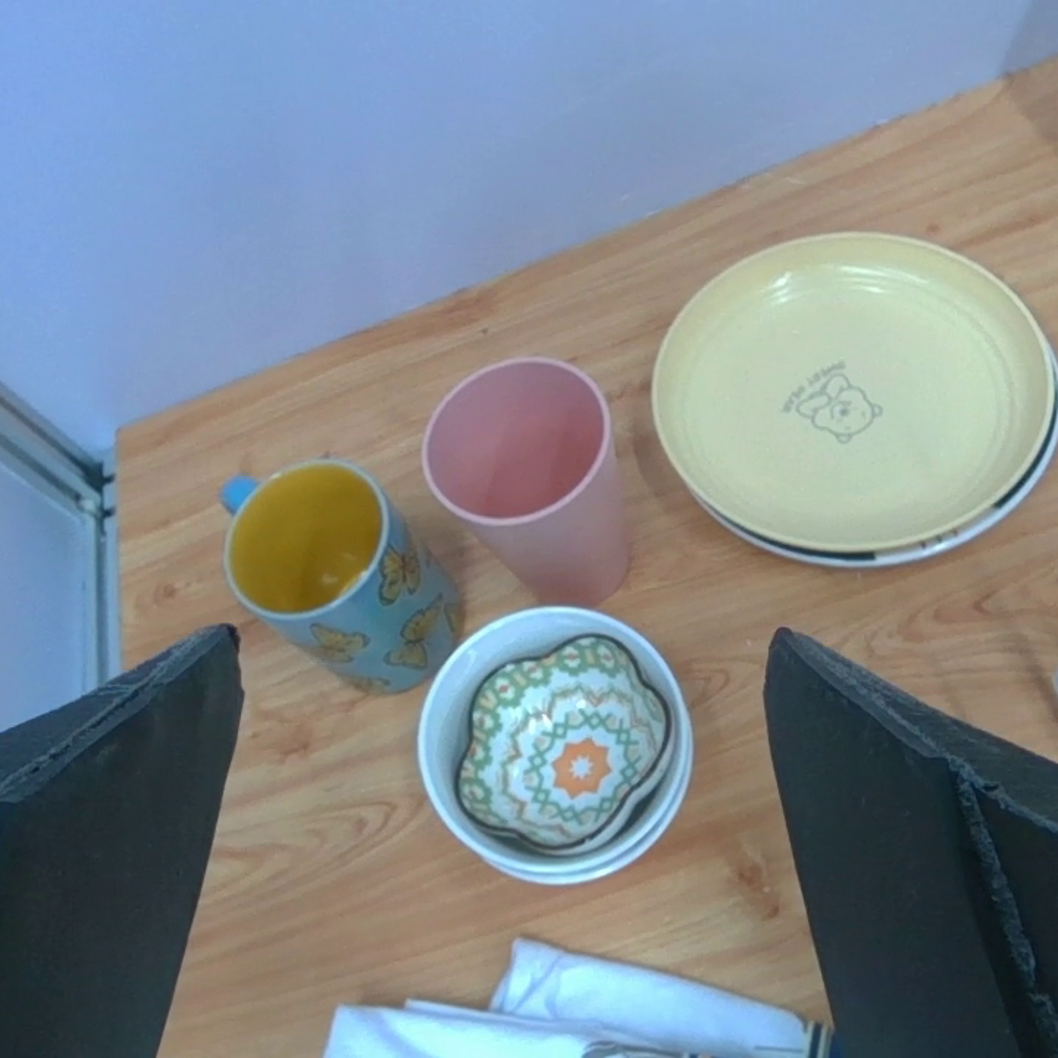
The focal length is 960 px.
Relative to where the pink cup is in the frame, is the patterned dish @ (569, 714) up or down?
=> Down.
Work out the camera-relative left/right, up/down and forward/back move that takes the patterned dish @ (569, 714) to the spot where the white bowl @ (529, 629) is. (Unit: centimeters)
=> 1.9 cm to the left; 4.2 cm up; 1.3 cm back.
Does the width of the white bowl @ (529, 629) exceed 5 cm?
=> Yep.
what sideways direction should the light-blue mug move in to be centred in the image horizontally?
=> Right.
